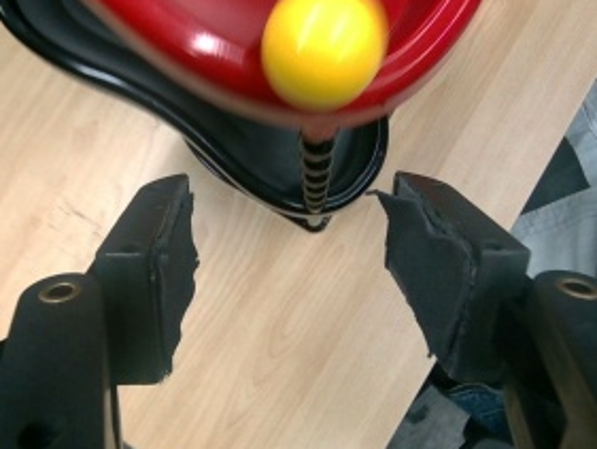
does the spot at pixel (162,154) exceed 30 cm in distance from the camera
yes

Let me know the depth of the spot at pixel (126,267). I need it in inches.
The spot at pixel (126,267) sits about 3.0 in away.

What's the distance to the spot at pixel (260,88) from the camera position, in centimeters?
Depth: 13.3 cm.

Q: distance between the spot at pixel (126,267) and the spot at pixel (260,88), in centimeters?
It comes to 7.6 cm.

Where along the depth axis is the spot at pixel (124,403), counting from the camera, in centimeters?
About 43.4 cm from the camera.

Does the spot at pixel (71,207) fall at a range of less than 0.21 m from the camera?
no

